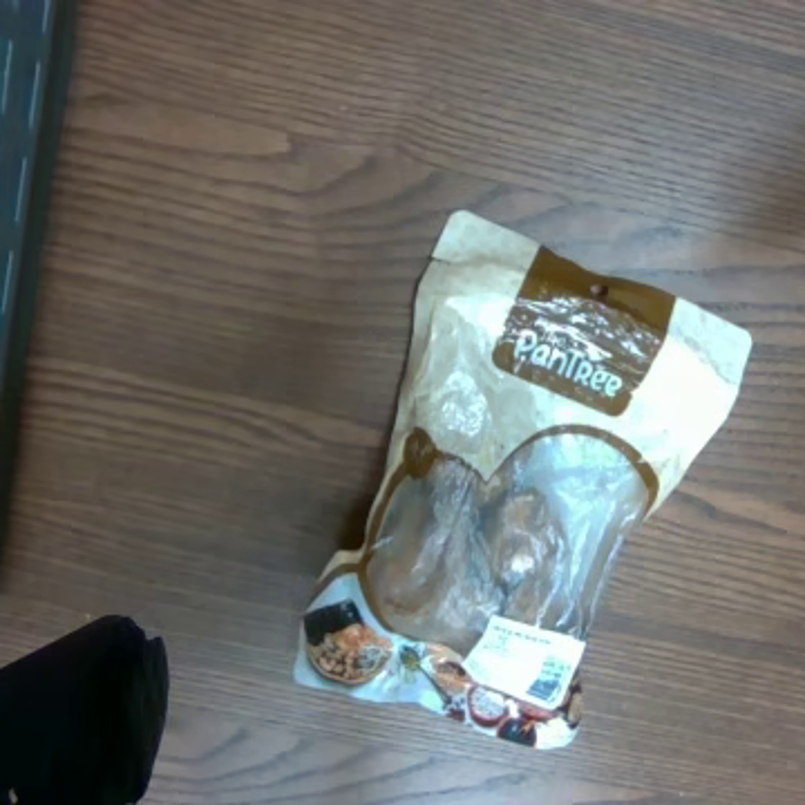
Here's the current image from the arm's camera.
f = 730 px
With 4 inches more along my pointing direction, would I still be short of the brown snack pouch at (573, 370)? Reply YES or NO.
YES.
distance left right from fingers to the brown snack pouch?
1.3 inches to the right.
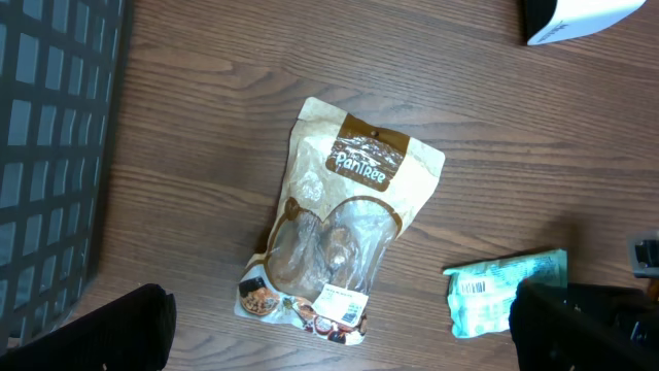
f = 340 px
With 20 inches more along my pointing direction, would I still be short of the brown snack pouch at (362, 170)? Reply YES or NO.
NO.
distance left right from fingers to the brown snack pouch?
1.3 inches to the right.
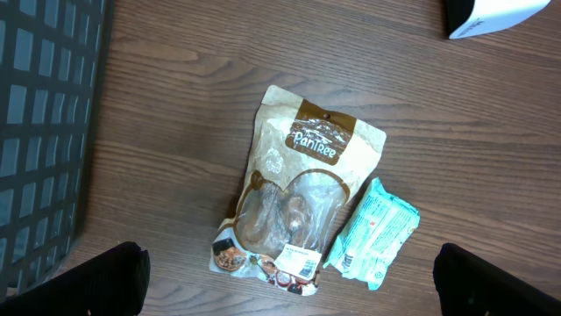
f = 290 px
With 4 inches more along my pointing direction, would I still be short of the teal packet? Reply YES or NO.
YES.
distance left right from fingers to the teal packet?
4.6 inches to the right.
